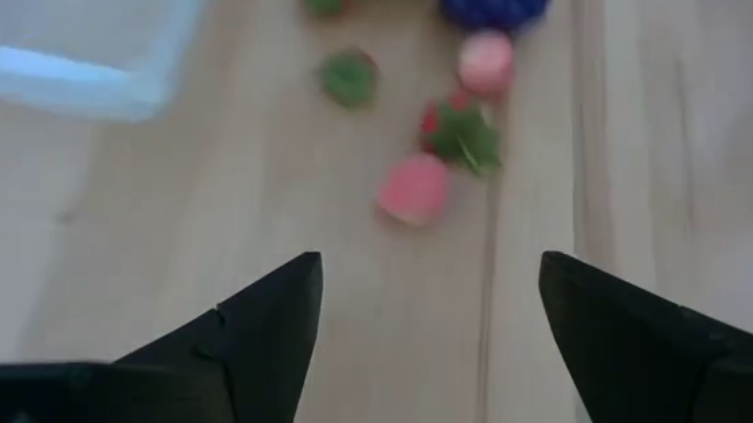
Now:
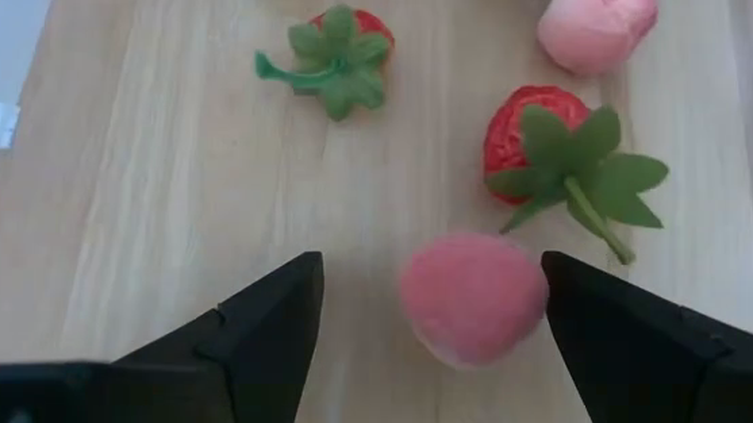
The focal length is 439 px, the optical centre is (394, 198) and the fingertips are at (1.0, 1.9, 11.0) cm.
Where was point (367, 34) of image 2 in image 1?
[363, 63]
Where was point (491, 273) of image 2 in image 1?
[425, 177]
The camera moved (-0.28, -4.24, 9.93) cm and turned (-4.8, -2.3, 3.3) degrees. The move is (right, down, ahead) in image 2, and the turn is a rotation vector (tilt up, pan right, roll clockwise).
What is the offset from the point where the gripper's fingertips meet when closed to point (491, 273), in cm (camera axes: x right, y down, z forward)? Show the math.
Match in image 1: (425, 177)
Lens distortion: small
With the camera's turn undone = (425, 177) rotated by (4.8, 2.3, -3.3) degrees = (441, 137)
Parallax in y = 137 - 273 = -136 px
Pixels from centre = 137 - 198 = -61 px
Depth = (focal length * move down - pixels from centre * move ahead) / parallax = (439 * (-4.24) - (-61) * 9.93) / (-136) = (-1861.36 - (-605.73)) / (-136) = -1255.63 / (-136) = 9.2 cm
Right of the camera = (x - centre x) * depth / focal length = (491 - 394) * 9.2 / 439 = 2.0 cm
Down from the camera = (y - centre y) * depth / focal length = (273 - 198) * 9.2 / 439 = 1.6 cm
Offset = (right, down, depth) - fingertips = (2.0, 1.6, 9.2) - (1.0, 1.9, 11.0) = (1.0, -0.3, -1.8) cm
Between the fingers? yes
